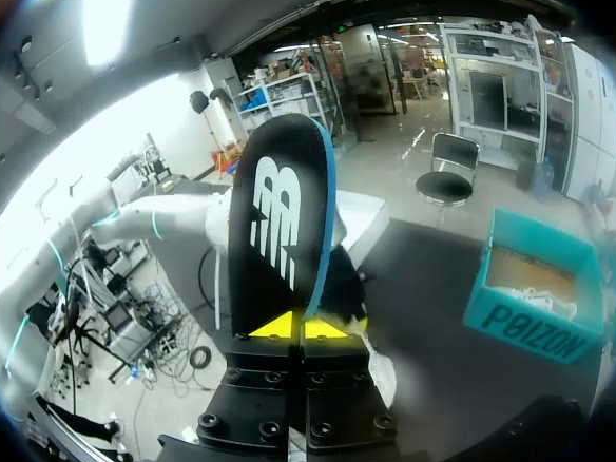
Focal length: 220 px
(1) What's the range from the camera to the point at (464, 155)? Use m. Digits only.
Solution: 1.07
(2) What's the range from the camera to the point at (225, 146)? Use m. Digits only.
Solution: 4.63
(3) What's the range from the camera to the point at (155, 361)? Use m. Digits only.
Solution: 1.31
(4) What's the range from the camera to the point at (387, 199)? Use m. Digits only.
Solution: 2.16
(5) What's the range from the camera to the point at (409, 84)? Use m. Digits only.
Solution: 4.09
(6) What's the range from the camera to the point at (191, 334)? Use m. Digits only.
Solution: 1.48
